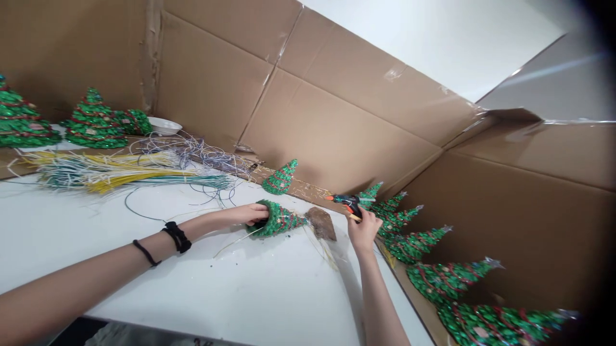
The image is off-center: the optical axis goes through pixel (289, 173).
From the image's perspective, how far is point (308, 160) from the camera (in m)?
0.677

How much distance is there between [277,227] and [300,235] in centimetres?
12.4

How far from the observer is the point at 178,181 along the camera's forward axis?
395 millimetres

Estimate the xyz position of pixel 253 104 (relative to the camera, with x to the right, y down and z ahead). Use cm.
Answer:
(-12.9, -32.9, 55.0)

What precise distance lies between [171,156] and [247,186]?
245 mm

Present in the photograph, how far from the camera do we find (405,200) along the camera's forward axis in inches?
30.91

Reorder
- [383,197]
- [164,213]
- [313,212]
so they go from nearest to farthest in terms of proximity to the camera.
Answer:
[164,213] → [313,212] → [383,197]

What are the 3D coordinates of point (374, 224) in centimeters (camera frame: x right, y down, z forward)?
(20.6, 16.5, 37.0)

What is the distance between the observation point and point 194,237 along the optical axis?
243 mm

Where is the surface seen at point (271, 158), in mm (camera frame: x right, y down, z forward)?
(-78, -86, 688)

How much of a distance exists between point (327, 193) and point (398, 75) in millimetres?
602

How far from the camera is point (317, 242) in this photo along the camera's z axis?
1.335ft

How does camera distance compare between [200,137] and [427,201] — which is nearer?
[200,137]

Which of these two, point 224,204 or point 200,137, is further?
point 200,137

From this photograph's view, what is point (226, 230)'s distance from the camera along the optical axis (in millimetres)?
328

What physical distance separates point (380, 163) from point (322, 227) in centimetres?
44.7

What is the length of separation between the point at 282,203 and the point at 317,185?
0.299m

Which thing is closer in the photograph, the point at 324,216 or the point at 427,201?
the point at 324,216

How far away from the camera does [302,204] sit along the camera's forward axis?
1.818 feet

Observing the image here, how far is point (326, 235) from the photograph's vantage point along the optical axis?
0.440m

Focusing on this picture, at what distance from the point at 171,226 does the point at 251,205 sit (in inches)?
5.48

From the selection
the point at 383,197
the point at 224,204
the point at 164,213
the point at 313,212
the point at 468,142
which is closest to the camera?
the point at 164,213

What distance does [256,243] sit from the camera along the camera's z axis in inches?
13.07
